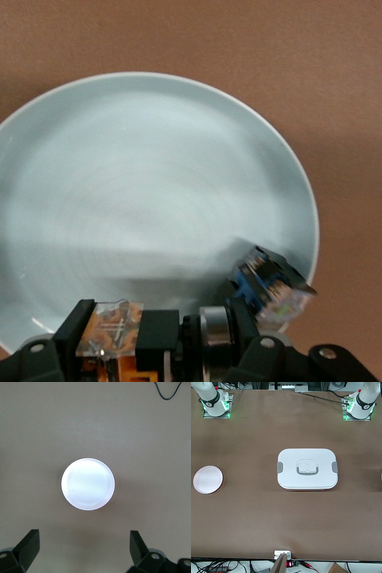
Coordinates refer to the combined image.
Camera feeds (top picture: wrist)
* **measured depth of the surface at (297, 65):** 0.154 m
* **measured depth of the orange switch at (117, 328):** 0.130 m
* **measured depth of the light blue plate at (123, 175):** 0.161 m
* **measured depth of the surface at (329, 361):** 0.099 m
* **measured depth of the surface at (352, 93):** 0.161 m
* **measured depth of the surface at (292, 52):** 0.152 m
